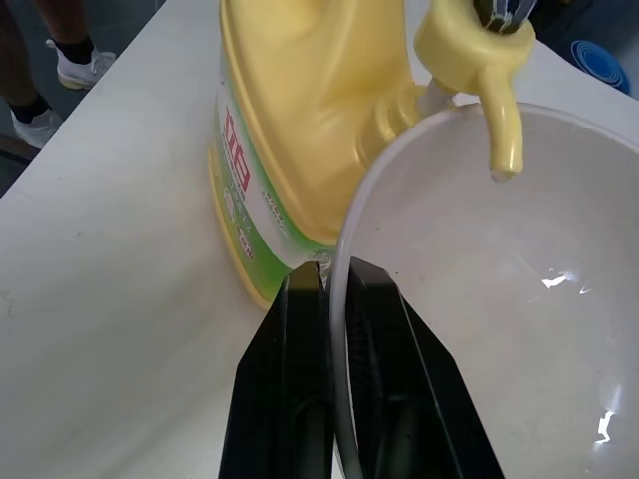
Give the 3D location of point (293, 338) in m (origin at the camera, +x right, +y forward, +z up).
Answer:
(-0.003, 0.067, -0.017)

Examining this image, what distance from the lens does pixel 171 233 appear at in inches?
10.89

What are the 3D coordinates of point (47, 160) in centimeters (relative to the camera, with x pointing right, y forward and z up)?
(-18.5, 27.1, 5.5)

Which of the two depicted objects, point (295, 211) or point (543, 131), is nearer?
point (543, 131)

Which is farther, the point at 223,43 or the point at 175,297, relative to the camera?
the point at 175,297

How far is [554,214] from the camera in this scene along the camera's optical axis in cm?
13.6

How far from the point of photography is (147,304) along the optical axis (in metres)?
0.26

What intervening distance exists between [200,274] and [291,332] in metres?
0.22

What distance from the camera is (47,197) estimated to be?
26.1cm

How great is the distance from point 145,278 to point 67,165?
100 mm

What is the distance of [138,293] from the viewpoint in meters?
0.26

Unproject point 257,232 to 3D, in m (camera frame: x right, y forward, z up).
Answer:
(-0.029, 0.201, 0.004)

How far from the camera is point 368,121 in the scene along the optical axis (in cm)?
14.9

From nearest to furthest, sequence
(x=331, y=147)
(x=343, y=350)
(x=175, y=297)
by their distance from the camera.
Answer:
(x=343, y=350)
(x=331, y=147)
(x=175, y=297)

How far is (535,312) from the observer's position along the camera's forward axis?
0.14 meters

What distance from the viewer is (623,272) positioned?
0.13 meters

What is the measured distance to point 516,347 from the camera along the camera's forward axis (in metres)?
0.14

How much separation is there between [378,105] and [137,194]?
0.665 ft

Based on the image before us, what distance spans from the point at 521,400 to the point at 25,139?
1251mm

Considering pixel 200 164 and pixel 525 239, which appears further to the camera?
pixel 200 164

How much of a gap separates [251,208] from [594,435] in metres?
0.16

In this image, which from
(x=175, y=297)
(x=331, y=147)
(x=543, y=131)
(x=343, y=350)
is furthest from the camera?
(x=175, y=297)

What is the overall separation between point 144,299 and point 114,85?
178 mm
